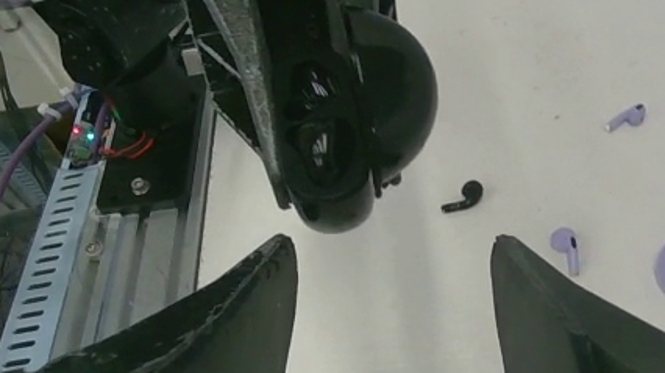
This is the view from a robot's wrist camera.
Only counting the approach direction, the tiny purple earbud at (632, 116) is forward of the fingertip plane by 24.2 cm.
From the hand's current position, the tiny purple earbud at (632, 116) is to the right.
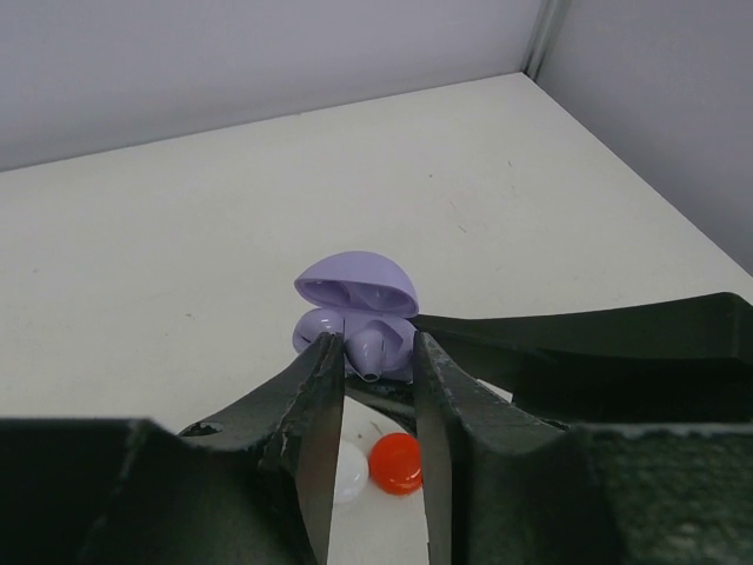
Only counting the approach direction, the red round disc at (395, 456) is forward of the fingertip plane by 5.2 cm.
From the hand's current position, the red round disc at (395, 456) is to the right.
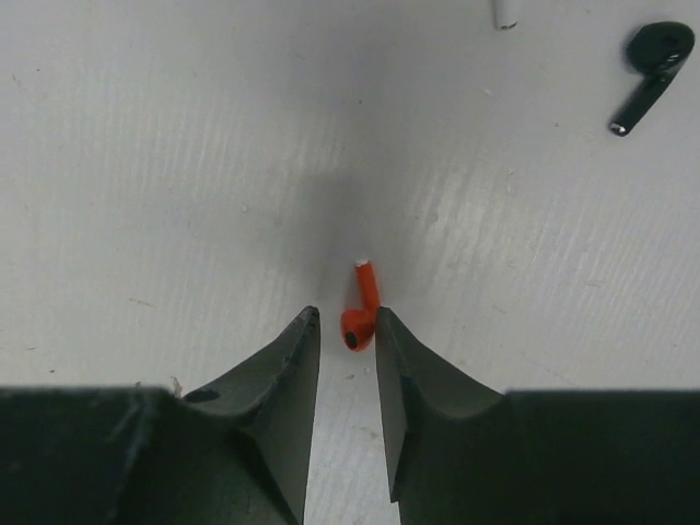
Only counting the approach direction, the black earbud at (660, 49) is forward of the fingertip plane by 5.1 cm.
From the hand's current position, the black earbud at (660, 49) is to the right.
